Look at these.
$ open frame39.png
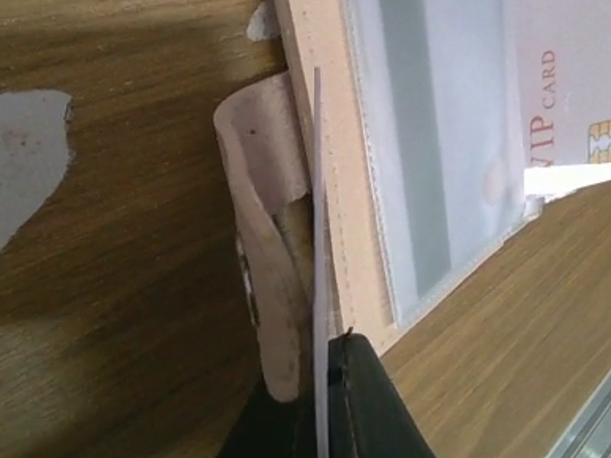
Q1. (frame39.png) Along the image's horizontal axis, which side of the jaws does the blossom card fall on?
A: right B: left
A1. A

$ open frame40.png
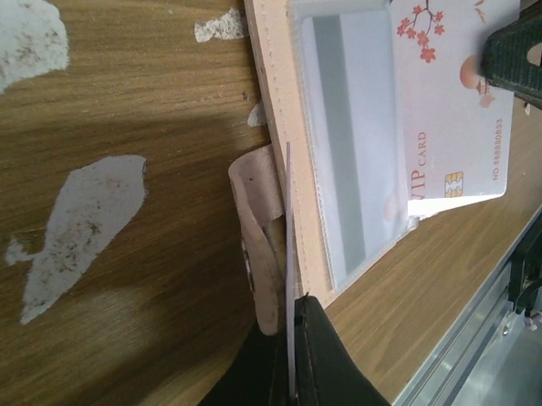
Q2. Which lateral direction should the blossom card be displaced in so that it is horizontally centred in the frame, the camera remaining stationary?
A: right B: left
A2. B

